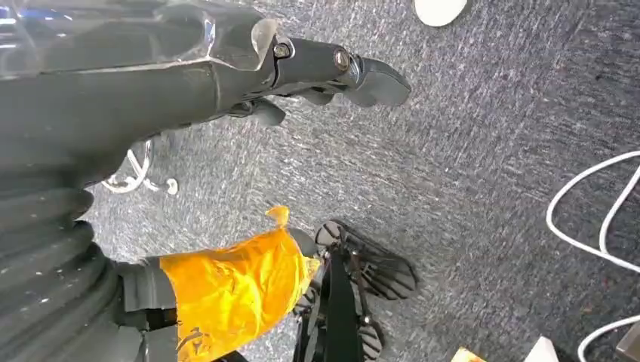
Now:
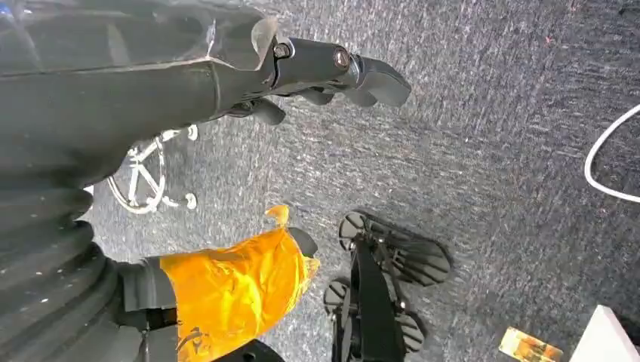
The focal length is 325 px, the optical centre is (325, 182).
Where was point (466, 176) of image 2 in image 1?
[442, 203]
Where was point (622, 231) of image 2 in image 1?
[570, 274]
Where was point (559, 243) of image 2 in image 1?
[516, 276]
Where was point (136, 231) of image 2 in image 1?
[110, 208]
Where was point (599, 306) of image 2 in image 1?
[542, 338]
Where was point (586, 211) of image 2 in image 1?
[542, 251]
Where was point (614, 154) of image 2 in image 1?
[574, 204]
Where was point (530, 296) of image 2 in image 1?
[484, 321]
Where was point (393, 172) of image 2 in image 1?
[374, 189]
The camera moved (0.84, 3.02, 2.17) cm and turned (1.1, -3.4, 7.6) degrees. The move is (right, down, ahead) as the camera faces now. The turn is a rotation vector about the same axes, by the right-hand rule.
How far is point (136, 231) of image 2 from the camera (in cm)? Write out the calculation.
Match in image 1: (110, 208)
Lens distortion: small
Corrected for the turn = (110, 208) rotated by (-1.1, 3.4, -7.6) degrees = (142, 239)
Disparity in y = 239 - 231 = 8 px, too small to triangulate
Estimated depth: about 113.2 cm
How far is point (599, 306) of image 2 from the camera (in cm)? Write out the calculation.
Match in image 1: (542, 338)
Lens distortion: small
Corrected for the turn = (542, 338) rotated by (-1.1, 3.4, -7.6) degrees = (594, 320)
Disparity in y = 320 - 306 = 14 px
Pixels from centre = 320 - 182 = 138 px
Depth = (focal length * move down - pixels from centre * move ahead) / disparity = (325 * 3.02 - 138 * 2.17) / 14 = (981.5 - 299.46) / 14 = 682.04 / 14 = 48.7 cm
